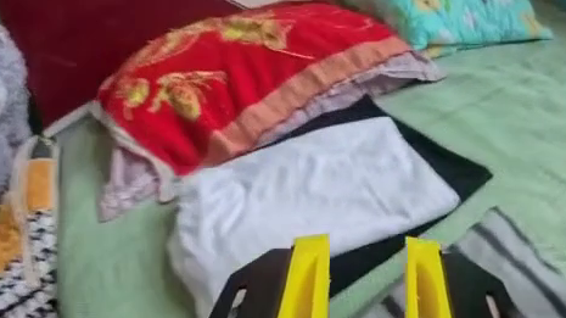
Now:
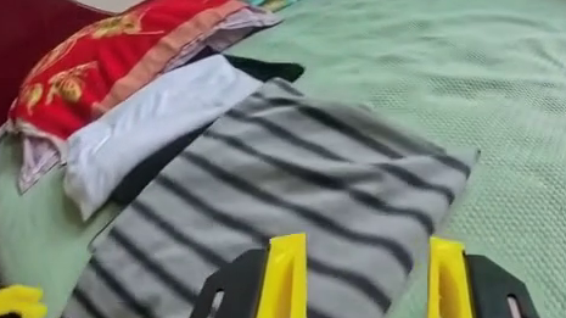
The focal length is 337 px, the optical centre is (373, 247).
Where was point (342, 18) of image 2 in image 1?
[514, 99]
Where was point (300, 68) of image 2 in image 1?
[486, 172]
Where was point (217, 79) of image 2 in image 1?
[389, 160]
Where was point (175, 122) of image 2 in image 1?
[344, 221]
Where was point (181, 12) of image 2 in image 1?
[336, 38]
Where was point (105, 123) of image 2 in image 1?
[235, 177]
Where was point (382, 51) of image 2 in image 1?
out of view
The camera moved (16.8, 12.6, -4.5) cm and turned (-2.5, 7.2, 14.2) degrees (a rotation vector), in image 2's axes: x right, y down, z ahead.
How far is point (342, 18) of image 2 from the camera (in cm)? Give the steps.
In image 1: (514, 99)
Lens distortion: too large to triangulate
Depth ≈ 58.0 cm
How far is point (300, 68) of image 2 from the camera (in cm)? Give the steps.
In image 1: (486, 172)
Lens distortion: too large to triangulate
Depth ≈ 44.2 cm
